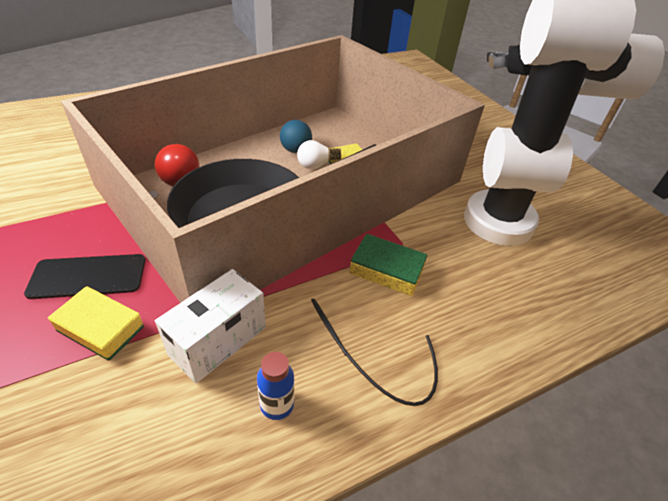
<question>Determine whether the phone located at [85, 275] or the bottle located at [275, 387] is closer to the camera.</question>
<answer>the bottle</answer>
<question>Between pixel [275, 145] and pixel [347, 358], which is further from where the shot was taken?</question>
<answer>pixel [275, 145]</answer>
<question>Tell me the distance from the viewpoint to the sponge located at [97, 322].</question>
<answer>57.8 centimetres</answer>
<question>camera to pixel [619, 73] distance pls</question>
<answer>68.4 centimetres</answer>
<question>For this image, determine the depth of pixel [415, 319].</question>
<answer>65.8 centimetres</answer>
